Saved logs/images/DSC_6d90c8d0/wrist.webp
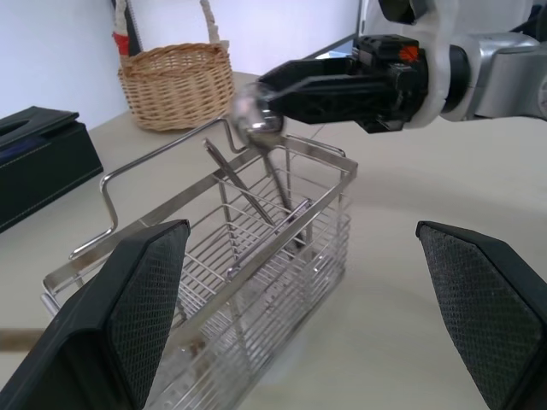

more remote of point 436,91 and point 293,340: Point 293,340
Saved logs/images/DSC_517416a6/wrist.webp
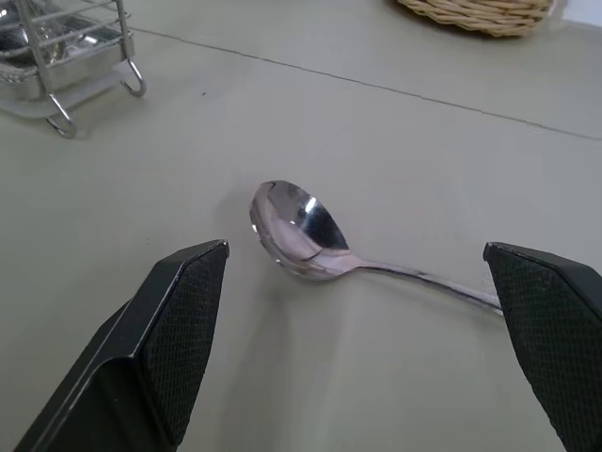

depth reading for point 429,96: 26 centimetres
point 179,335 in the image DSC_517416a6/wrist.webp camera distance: 7 centimetres
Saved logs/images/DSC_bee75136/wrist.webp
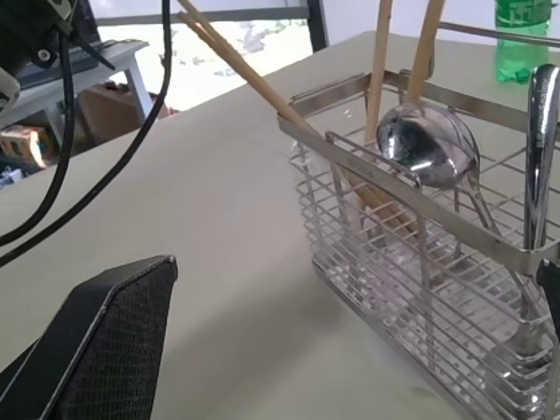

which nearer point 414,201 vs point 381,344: Point 414,201
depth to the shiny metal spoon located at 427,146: 25 centimetres
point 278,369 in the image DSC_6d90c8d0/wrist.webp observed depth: 27 centimetres
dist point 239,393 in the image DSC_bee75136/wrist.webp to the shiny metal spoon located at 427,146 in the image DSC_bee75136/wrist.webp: 19 centimetres
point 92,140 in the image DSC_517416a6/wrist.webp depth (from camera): 17 centimetres
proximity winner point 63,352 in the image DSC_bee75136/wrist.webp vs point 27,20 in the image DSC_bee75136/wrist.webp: Point 63,352 in the image DSC_bee75136/wrist.webp
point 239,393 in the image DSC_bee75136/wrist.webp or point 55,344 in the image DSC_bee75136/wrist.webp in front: Point 55,344 in the image DSC_bee75136/wrist.webp
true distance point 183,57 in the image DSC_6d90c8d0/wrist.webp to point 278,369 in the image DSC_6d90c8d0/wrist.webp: 62 centimetres
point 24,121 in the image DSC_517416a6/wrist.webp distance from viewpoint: 18 centimetres
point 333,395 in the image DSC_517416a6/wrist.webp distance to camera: 11 centimetres
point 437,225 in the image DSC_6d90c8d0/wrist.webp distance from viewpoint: 9 centimetres
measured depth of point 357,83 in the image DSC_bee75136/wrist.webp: 34 centimetres
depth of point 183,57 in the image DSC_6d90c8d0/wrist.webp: 68 centimetres
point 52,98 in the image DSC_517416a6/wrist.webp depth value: 18 centimetres
